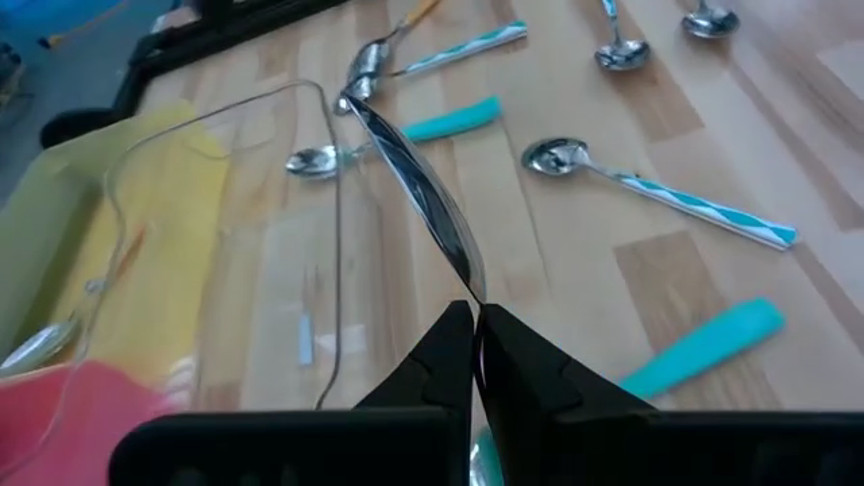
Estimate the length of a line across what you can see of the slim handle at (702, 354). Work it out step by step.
Actual size ≈ 1.8 cm
Edges: (691, 333), (709, 367)
Size in pixels = sqrt((709 - 691)^2 + (367 - 333)^2) = 38 px
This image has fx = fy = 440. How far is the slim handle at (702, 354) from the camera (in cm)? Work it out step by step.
Depth = focal length * actual size / size in pixels = 440 * 1.8 / 38 = 20.8 cm
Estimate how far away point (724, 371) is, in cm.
21.9
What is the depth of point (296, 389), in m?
0.286
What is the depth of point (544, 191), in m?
0.308
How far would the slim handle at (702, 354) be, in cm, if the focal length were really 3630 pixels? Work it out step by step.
Depth = focal length * actual size / size in pixels = 3630 * 1.8 / 38 = 171.9 cm
